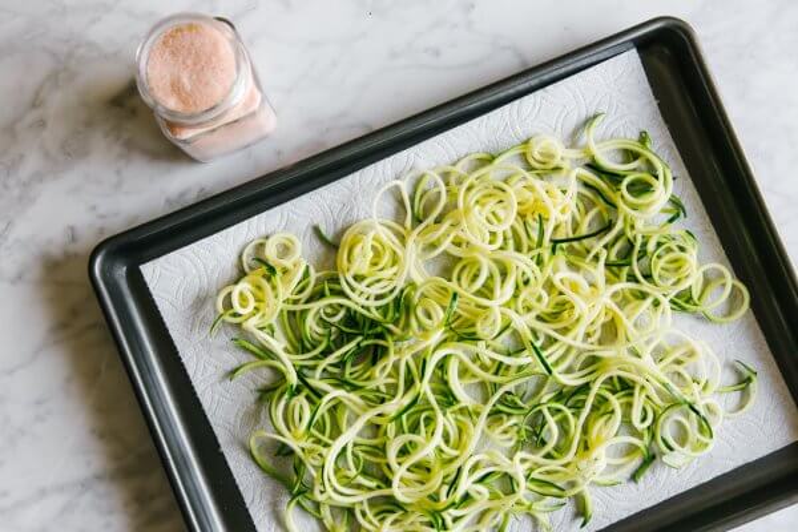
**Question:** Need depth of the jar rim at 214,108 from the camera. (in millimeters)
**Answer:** 749 mm

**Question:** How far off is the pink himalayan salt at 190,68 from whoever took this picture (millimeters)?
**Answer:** 756 mm

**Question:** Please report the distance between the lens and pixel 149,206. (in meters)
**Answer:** 0.821 m

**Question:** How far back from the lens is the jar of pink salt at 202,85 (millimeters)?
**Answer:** 753 mm

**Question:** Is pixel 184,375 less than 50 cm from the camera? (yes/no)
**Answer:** No

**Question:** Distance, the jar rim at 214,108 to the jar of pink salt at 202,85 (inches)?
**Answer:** 0.6 in

